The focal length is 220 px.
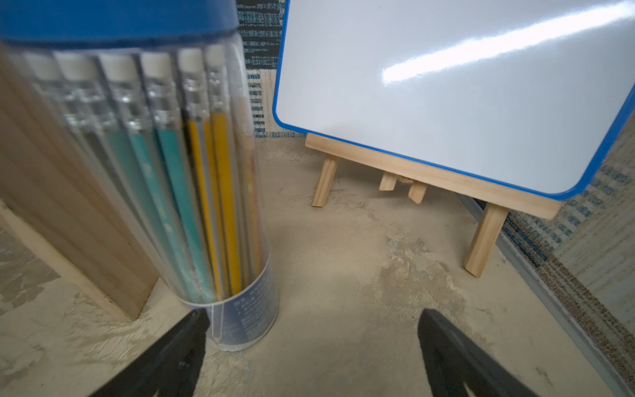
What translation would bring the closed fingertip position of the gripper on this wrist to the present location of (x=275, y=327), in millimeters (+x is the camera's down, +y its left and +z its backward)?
(53, 33, -94)

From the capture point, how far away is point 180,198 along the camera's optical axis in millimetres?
82

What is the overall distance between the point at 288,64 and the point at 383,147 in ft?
0.47

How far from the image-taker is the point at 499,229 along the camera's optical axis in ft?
0.68

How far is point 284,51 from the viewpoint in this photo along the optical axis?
25.9cm

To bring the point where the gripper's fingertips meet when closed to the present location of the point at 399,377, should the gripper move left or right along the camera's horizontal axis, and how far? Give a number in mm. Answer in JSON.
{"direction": "right", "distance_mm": 63}

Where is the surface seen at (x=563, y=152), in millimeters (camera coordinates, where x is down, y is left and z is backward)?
(-32, -193, -173)

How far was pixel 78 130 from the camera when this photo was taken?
0.205 feet

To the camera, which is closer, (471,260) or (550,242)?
(471,260)

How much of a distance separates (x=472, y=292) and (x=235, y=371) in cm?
22.1

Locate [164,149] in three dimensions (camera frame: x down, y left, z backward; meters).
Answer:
(-0.014, 0.048, -0.071)

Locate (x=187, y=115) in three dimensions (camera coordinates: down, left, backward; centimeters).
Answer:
(-2.4, 4.0, -7.1)

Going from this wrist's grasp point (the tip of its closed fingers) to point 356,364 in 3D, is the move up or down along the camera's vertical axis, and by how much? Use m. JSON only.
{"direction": "down", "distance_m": 0.069}

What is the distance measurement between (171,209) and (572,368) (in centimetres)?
29.5

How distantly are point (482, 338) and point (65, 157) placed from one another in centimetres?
32.3

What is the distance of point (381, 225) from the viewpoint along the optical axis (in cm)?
27.6

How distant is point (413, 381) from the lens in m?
0.17

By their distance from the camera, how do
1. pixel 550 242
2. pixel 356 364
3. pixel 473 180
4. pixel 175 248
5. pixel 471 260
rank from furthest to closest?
pixel 550 242 → pixel 471 260 → pixel 473 180 → pixel 356 364 → pixel 175 248

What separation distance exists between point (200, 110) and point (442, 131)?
0.21 m

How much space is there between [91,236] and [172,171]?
0.428ft

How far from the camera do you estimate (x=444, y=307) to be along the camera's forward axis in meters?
0.20

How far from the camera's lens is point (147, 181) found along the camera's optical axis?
0.242 feet

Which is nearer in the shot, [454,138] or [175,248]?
[175,248]

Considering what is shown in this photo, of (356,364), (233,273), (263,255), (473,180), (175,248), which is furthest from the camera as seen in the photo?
(473,180)

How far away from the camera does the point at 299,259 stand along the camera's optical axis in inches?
9.31

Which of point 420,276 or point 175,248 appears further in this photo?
point 420,276

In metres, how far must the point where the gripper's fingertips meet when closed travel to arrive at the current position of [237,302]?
0.06
